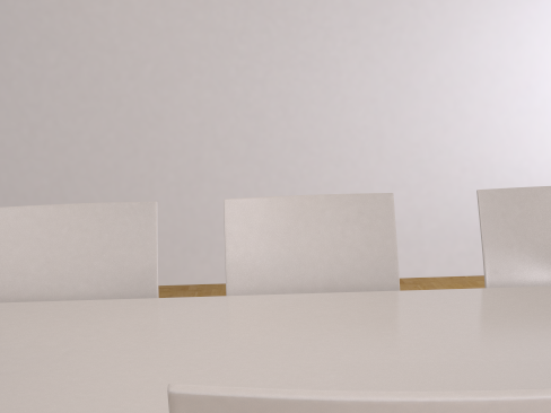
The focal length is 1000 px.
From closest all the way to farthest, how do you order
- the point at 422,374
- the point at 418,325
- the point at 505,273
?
the point at 422,374 → the point at 418,325 → the point at 505,273

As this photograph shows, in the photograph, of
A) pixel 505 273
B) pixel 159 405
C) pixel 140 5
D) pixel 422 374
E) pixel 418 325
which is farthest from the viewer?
pixel 140 5

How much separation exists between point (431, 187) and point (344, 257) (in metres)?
4.53

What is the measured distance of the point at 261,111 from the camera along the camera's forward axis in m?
7.16

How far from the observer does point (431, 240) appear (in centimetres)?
726

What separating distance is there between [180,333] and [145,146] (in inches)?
208

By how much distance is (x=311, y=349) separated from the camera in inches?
71.6

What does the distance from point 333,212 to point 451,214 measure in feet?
14.9

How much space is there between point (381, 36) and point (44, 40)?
7.88 ft

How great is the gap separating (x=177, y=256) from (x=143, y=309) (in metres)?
4.99

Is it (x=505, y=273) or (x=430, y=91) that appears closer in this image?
(x=505, y=273)

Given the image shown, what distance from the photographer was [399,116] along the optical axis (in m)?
7.18

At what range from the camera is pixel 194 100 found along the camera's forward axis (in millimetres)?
7144

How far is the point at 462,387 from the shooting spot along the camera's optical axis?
5.04ft

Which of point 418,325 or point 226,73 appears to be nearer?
point 418,325

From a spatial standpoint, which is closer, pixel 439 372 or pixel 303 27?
pixel 439 372

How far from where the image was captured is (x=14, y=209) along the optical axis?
282 centimetres

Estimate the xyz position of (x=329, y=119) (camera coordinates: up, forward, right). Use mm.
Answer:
(623, 7174, 377)

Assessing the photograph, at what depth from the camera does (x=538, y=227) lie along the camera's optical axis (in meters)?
2.82

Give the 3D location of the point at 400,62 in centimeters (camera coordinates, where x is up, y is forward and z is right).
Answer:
(102, 715, 87)

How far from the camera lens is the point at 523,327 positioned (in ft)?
6.43

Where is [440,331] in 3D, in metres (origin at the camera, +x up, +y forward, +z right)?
(-0.24, 1.95, 0.31)

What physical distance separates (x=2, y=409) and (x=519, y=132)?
243 inches
